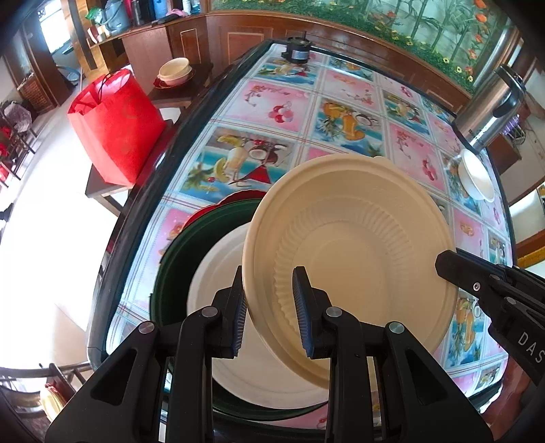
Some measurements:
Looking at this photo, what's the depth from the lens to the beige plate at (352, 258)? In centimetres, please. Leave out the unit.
14.8

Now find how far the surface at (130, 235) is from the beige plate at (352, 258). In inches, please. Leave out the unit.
9.6

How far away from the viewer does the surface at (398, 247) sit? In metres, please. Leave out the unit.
0.143

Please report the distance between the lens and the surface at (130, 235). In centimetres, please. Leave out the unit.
21.8

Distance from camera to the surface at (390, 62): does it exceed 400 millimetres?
yep

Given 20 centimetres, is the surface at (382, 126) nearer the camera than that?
nope

